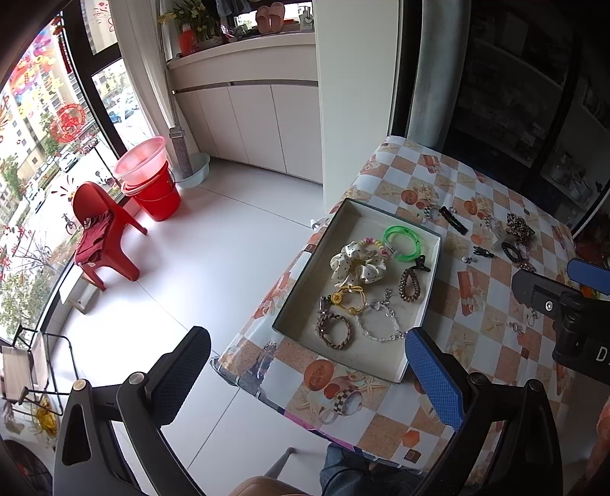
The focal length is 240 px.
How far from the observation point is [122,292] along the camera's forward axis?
3.483ft

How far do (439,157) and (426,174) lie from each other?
127mm

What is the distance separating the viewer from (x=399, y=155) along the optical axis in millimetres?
588

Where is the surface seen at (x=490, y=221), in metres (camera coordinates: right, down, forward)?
(0.460, -0.098, 0.457)

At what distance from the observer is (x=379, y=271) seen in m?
0.376

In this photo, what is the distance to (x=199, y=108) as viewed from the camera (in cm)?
111.6

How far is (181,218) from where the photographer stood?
4.285 ft

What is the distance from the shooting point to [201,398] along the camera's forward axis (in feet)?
2.604

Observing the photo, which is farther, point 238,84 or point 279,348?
point 238,84

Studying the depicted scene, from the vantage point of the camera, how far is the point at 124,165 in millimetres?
1049

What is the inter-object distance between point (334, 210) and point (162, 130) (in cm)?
145.4

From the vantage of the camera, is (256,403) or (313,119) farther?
(313,119)

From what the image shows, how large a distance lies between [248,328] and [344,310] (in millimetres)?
166

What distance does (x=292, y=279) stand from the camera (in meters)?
0.417

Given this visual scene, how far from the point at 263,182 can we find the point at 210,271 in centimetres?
63.7

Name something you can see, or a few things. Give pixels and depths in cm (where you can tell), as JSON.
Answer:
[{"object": "big window", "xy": [45, 160]}, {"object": "tray", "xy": [293, 294], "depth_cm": 37.3}]

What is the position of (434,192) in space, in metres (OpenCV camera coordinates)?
(0.318, -0.171, 0.510)

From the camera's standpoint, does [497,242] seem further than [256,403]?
No
